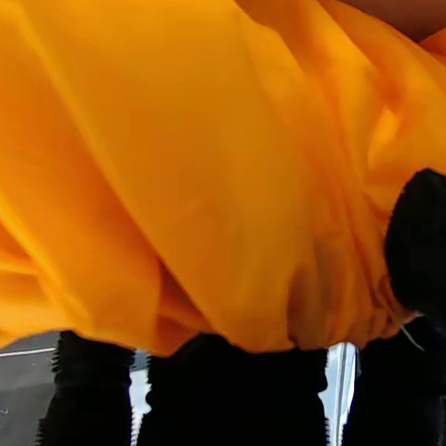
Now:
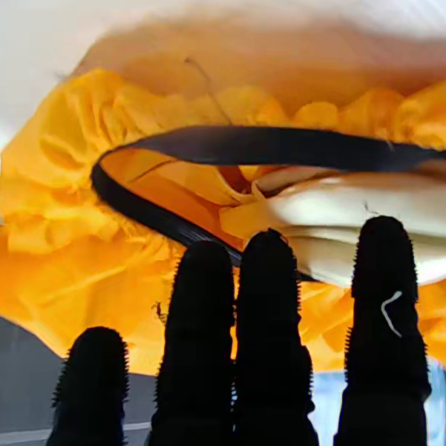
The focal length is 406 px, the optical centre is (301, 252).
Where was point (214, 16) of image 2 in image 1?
out of view
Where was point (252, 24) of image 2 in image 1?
out of view
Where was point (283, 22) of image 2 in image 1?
out of view
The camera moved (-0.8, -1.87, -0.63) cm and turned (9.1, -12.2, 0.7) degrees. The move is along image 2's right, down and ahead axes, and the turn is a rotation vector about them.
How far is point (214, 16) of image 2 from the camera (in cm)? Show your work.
Same point in image 1: out of view, so can't triangulate
Depth by eye: about 12.7 cm
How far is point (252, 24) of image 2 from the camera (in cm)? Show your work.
Same point in image 1: out of view, so can't triangulate
Depth by eye: about 12.9 cm
